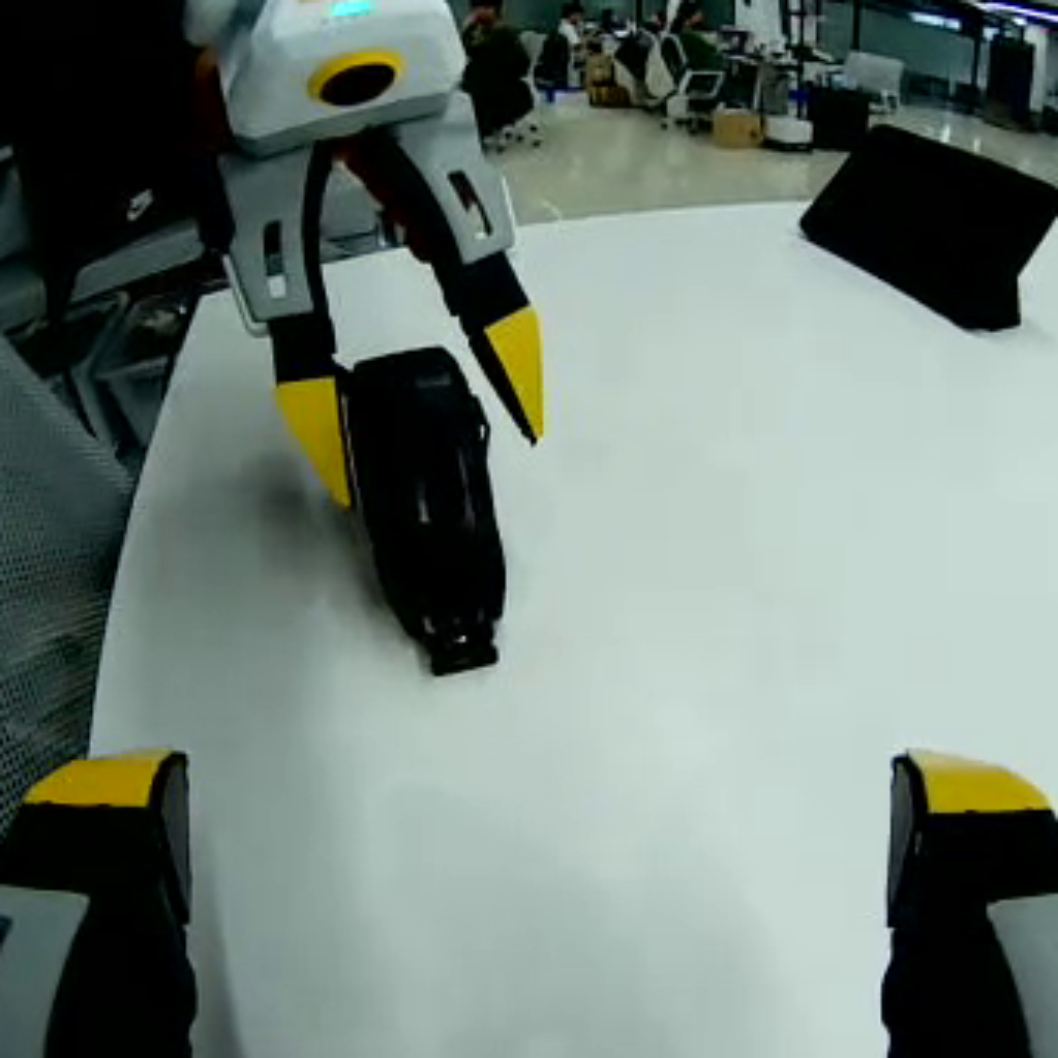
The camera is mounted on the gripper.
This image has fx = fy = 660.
Query: Tell me how long the hair clipper is, end to end.
Result: 11 cm
Query: the hair clipper how wide
Result: 5 cm
